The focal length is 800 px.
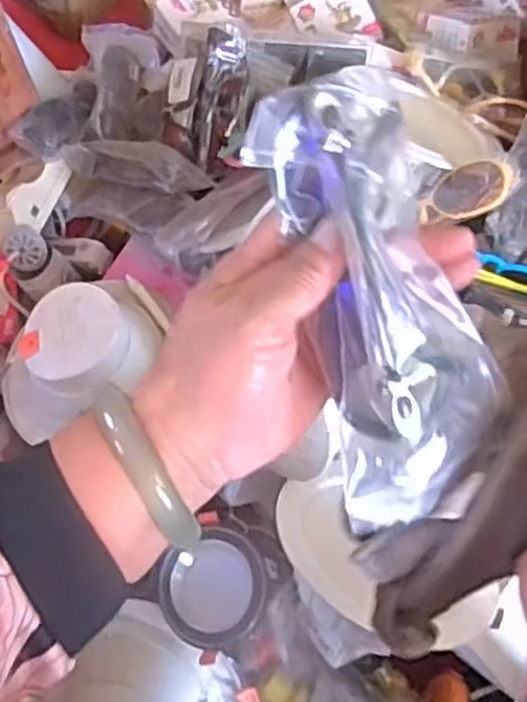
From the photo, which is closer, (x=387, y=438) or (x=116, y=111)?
(x=387, y=438)

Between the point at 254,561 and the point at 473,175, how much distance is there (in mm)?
377

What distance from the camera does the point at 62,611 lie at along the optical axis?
310mm

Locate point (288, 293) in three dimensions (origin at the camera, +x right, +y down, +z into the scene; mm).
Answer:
(9, -22, 306)

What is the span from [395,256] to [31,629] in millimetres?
200

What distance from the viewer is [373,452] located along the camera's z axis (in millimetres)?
325

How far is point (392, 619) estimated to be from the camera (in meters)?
0.380

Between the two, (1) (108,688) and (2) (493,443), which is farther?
(1) (108,688)

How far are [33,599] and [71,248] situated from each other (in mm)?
591

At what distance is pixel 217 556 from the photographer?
700 millimetres

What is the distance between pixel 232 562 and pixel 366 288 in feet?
1.424

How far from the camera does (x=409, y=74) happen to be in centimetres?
81.7

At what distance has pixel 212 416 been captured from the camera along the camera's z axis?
0.313 metres

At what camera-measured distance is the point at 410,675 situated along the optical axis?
77.9cm

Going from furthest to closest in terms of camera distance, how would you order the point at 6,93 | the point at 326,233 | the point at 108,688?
the point at 6,93
the point at 108,688
the point at 326,233

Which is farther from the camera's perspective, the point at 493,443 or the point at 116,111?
the point at 116,111

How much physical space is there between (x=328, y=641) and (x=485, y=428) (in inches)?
15.23

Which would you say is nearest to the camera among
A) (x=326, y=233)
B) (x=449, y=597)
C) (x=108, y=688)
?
(x=326, y=233)

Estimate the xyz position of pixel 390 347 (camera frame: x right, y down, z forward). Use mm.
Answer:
(48, -2, 319)

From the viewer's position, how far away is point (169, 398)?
31.1 cm

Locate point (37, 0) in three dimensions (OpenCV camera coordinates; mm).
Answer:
(-290, -451, 963)

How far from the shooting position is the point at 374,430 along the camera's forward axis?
1.068ft

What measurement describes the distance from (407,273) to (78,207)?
1.865 ft
